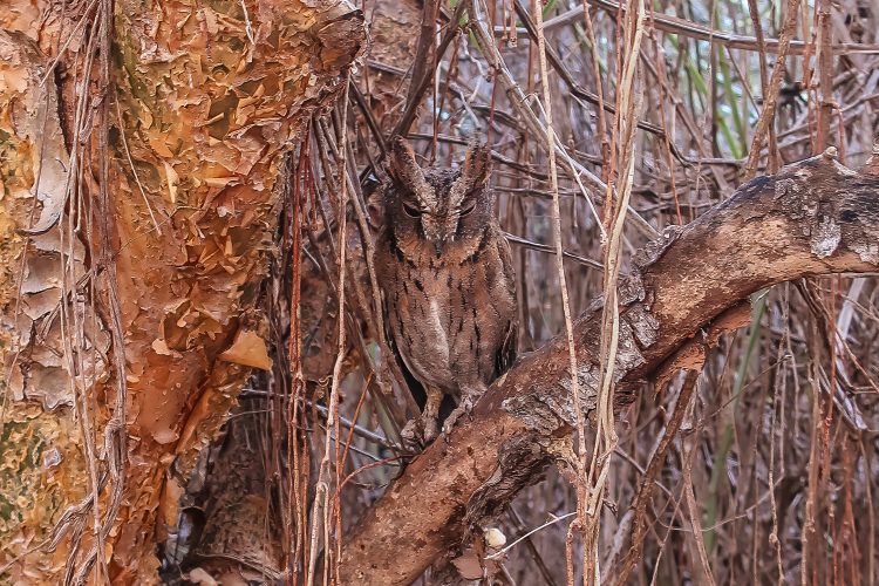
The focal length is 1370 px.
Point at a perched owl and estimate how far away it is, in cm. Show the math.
Position in the image: (445, 280)
Edge pixels: (401, 140), (450, 428)
Size in the image = sqrt((450 - 401)^2 + (428 - 140)^2) = 292 px
True size ≈ 19.5 cm
Depth = focal length * true size / size in the image = 1370 * 19.5 / 292 = 91.5 cm
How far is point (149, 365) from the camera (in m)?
0.729
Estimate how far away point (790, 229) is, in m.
0.639
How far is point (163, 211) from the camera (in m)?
0.703
